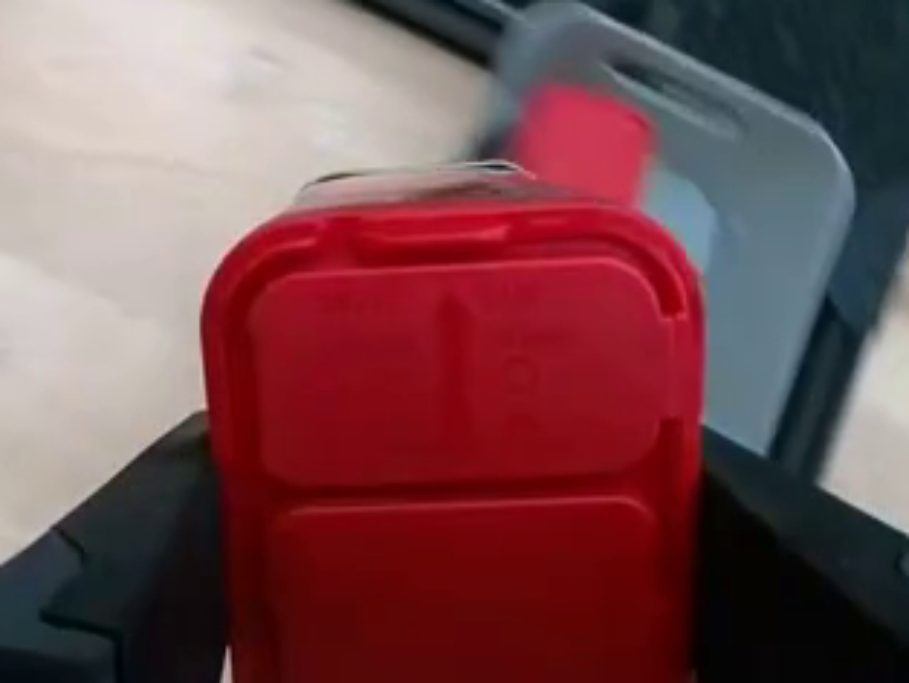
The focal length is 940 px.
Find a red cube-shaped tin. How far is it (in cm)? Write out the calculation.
Position in the image: (455, 314)
Endpoints: (224, 487), (696, 487)
Size in pixels = 696 - 224 = 472 px
Actual size: about 4.5 cm
Distance = focal length * actual size / size in pixels = 940 * 4.5 / 472 = 9.0 cm
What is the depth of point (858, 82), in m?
0.74
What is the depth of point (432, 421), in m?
0.09
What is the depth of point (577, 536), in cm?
8.8
